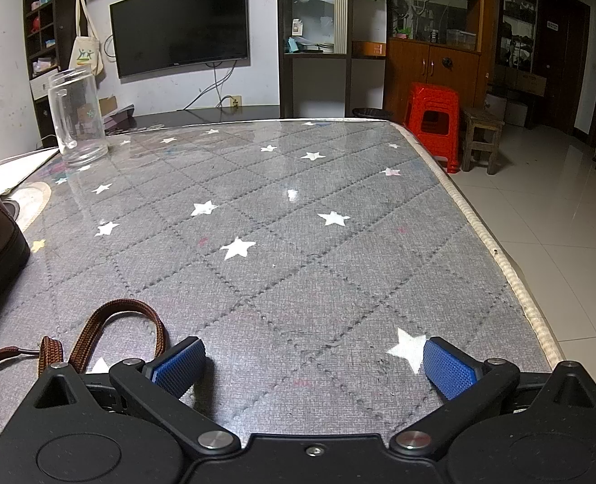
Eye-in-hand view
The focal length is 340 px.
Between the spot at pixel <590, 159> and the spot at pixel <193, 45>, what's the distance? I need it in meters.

4.215m

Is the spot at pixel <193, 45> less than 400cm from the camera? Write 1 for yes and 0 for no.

1

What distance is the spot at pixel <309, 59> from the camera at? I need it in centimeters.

192.6cm

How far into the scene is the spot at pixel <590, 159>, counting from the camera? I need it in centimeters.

272.8cm

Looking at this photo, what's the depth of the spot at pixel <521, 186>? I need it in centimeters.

199.8cm

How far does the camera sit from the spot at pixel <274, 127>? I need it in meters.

0.472m

